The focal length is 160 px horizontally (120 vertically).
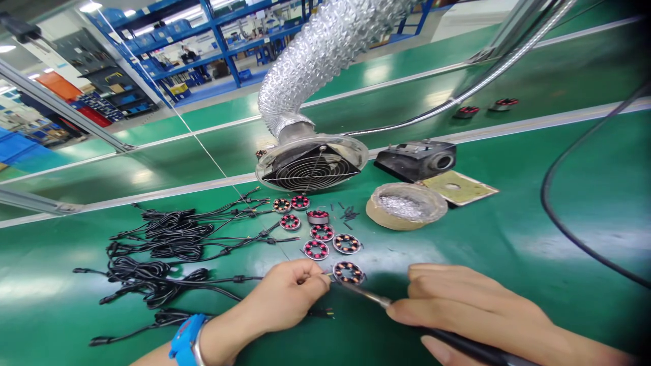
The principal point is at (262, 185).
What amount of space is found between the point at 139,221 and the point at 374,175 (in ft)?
1.92

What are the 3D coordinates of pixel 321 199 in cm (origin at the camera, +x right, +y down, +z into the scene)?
(11.8, 3.7, 32.4)

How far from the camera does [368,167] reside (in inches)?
13.78

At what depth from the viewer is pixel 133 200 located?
486 mm

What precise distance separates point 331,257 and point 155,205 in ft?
1.51

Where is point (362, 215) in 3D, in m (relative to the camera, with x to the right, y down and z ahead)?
(0.177, 0.070, 0.284)

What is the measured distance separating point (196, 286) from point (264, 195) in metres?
0.24

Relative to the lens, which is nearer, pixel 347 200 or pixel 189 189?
pixel 347 200

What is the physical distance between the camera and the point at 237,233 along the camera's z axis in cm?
32.0

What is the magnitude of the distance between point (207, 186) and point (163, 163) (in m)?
0.48

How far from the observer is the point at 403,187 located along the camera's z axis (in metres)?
0.25

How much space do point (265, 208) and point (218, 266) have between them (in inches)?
7.14

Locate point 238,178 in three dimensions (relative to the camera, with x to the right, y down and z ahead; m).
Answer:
(-0.062, -0.025, 0.437)

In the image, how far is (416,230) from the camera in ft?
0.81

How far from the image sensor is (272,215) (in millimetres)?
326

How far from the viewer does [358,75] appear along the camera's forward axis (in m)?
4.89

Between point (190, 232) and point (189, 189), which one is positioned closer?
point (190, 232)

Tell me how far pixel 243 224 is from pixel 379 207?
0.24m

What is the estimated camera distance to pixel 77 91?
147.65 inches

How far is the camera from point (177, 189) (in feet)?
1.56
